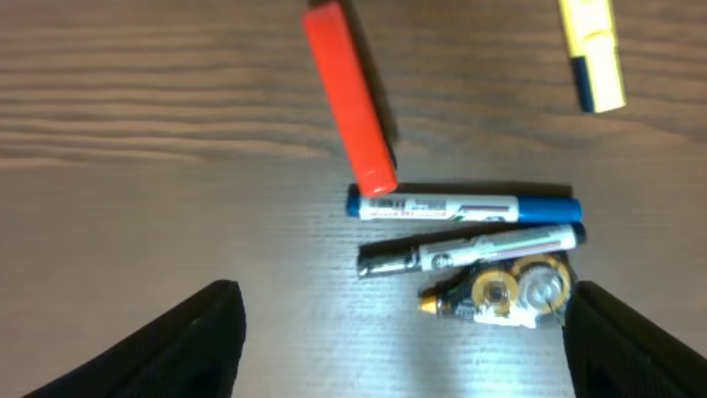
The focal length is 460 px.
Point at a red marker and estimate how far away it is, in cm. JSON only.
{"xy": [327, 27], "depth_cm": 23.9}
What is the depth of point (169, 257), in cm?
28.9
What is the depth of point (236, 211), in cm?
28.4
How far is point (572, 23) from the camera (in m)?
0.26
